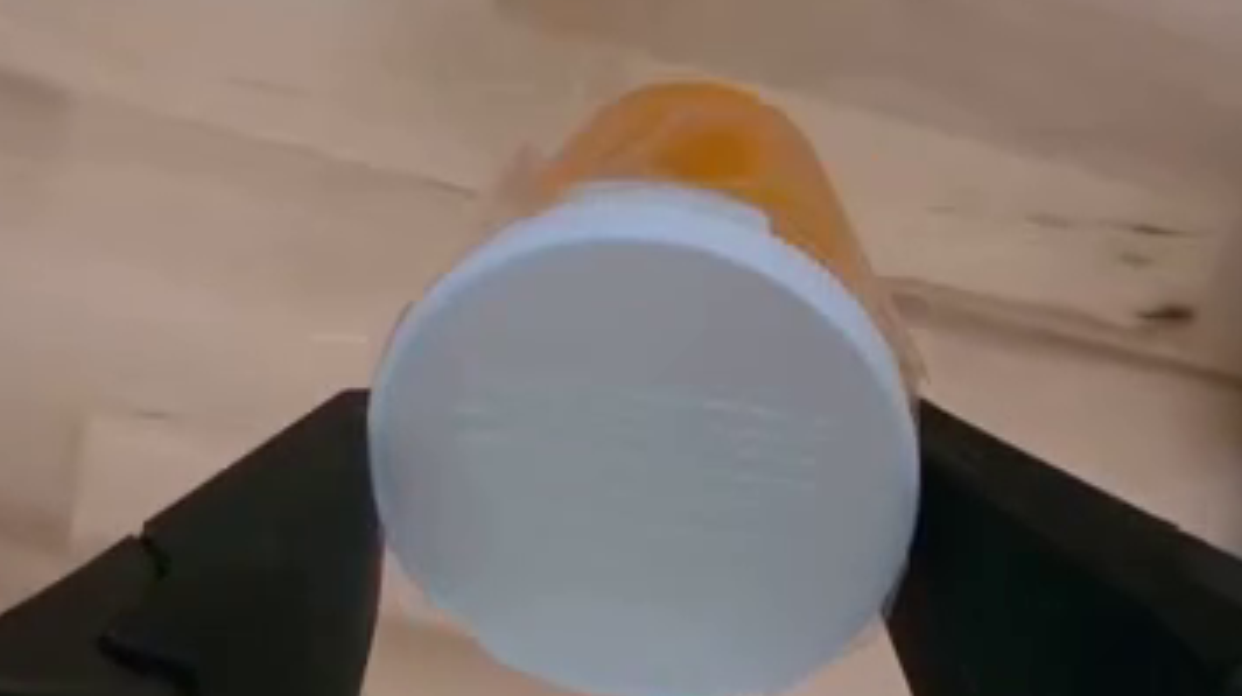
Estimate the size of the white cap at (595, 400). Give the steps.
Actual span: about 4.2 cm
Edges: (459, 265), (843, 648)
Span in pixels = sqrt((843 - 459)^2 + (648 - 265)^2) = 542 px
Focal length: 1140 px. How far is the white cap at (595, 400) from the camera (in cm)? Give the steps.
Distance = focal length * actual span / span in pixels = 1140 * 4.2 / 542 = 8.8 cm
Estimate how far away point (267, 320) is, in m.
0.320
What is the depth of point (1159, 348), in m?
0.325
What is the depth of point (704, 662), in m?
0.089
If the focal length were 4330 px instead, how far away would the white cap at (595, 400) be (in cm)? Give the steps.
Distance = focal length * actual span / span in pixels = 4330 * 4.2 / 542 = 33.6 cm
